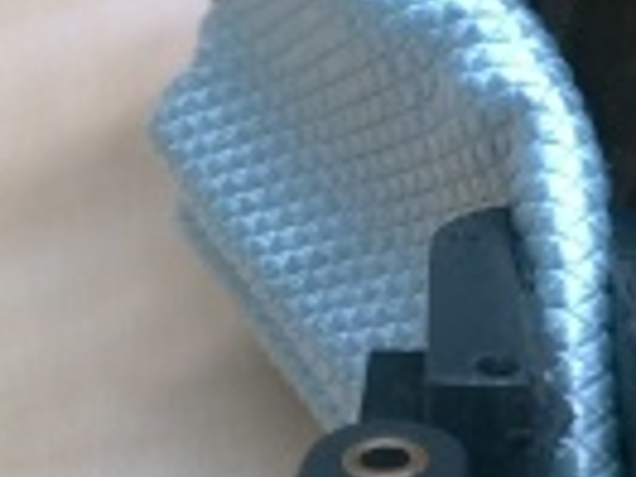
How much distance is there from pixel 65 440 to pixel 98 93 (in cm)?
7.9

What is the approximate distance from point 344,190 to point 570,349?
5.8 cm

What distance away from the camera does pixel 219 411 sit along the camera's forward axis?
0.617 feet

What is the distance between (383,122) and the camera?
0.412ft

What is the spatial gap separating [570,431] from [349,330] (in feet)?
0.185

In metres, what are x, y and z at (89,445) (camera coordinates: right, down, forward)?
(-0.038, 0.035, 0.184)

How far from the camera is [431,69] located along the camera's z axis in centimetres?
11.0

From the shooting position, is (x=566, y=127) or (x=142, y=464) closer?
(x=566, y=127)

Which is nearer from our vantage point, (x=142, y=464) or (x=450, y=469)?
(x=450, y=469)

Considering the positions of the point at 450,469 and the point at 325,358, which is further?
the point at 325,358

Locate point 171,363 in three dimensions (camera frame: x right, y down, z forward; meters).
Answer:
(-0.026, 0.023, 0.193)

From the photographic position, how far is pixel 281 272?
0.151 meters

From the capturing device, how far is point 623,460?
84 millimetres

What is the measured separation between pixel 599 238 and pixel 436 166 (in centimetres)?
2.8

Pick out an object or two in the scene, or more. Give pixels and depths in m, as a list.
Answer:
- pale blue-grey woven cloth [392, 142]: 0.125 m

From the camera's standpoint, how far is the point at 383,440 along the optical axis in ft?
0.241

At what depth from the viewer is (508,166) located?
101mm

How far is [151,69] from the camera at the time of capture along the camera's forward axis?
23.5 centimetres
